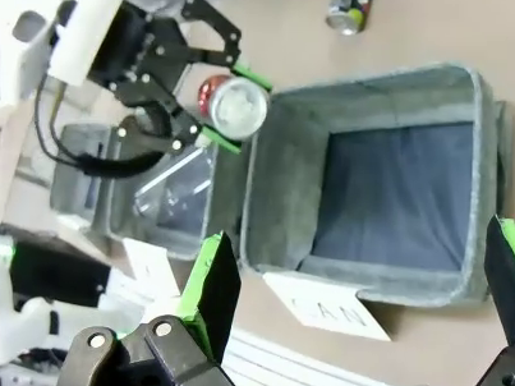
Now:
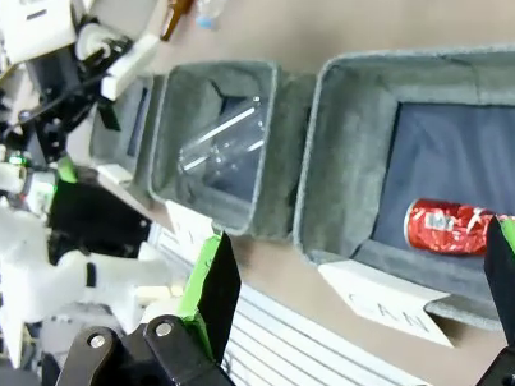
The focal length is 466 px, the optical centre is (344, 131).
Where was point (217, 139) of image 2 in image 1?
[169, 181]
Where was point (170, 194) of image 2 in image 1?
[127, 235]
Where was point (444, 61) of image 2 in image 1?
[363, 90]
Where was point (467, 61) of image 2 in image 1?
[382, 88]
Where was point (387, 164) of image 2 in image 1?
[323, 187]
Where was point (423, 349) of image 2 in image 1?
[365, 349]
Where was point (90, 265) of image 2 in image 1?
[52, 313]
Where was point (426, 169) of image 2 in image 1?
[355, 189]
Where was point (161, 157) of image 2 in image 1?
[118, 202]
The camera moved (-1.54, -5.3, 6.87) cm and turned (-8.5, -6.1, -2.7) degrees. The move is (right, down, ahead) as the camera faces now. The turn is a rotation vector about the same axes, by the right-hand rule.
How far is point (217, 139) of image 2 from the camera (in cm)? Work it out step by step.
Match in image 1: (169, 181)
Lens distortion: too large to triangulate
Estimated depth ≈ 74.4 cm
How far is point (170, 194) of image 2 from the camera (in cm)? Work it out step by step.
Match in image 1: (127, 235)
Lens distortion: too large to triangulate
Estimated depth ≈ 72.7 cm
